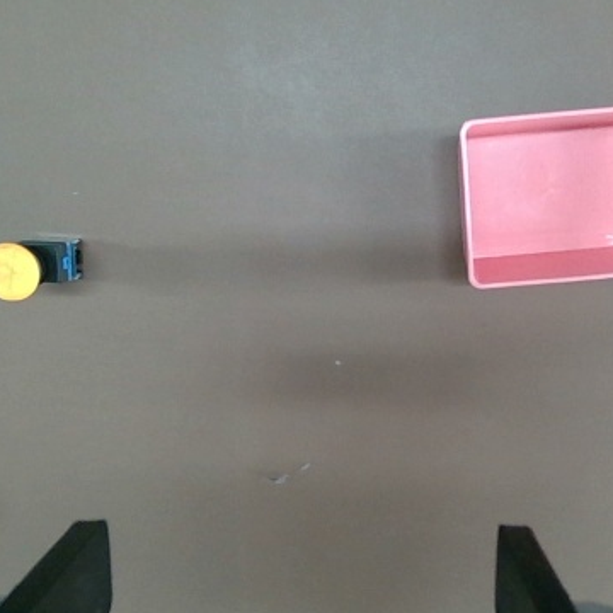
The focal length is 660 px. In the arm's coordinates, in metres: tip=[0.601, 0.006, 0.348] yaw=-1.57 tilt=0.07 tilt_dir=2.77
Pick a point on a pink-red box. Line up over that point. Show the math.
Pink-red box: pixel (578, 194)
Going straight down, the gripper lands at: (345, 298)
Gap right in the picture ≈ 0.174 m
Gap up in the picture ≈ 0.077 m
Picture right, in the arm's axes = (cos(yaw), sin(yaw)) = (cos(-1.57), sin(-1.57)) = (0.001, -1.000)
Picture up, in the arm's axes = (-sin(yaw), cos(yaw)) = (1.000, 0.001)
Move = gap right · picture right + gap up · picture up = 0.174 · (0.001, -1.000) + 0.077 · (1.000, 0.001) = (0.077, -0.174) m
New position = tip + move = (0.601, 0.006) + (0.077, -0.174) = (0.678, -0.168) m
Distance to move = √(0.077² + (-0.174)²) = 0.190 m
Lined up already (within 0.02 m)? 0.190 ≥ 0.02, so no
